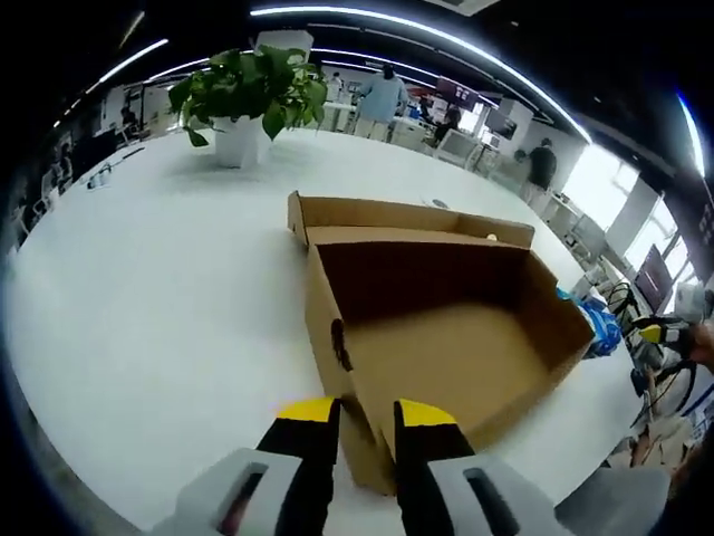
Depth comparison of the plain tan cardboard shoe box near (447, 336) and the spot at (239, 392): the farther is the plain tan cardboard shoe box near (447, 336).
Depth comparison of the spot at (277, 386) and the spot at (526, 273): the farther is the spot at (526, 273).
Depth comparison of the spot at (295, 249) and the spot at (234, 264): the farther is the spot at (295, 249).
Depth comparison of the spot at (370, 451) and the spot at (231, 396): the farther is the spot at (231, 396).
